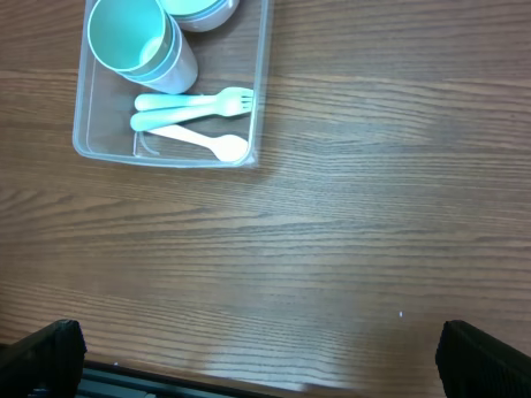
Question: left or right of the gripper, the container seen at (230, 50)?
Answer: Left, judging by the image.

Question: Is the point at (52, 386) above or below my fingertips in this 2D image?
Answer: In the 2D image, the point at (52, 386) is below the fingertips.

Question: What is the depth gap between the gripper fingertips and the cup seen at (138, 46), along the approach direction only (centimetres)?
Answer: Looks like 34.7 cm.

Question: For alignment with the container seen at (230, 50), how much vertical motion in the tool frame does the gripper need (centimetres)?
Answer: Roughly 5.5 cm up.

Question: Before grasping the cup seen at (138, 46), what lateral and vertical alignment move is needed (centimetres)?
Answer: Approximately 12.3 cm to the left and 6.1 cm up.

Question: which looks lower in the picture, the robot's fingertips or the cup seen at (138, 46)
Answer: The robot's fingertips are lower in the picture.

